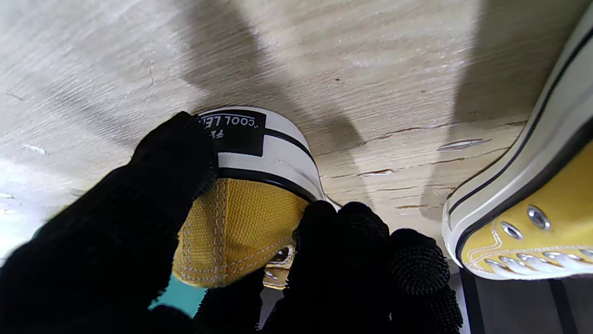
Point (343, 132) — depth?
123 mm
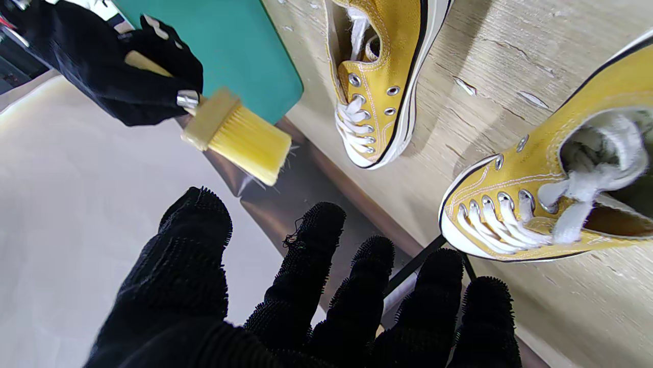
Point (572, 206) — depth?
107 mm
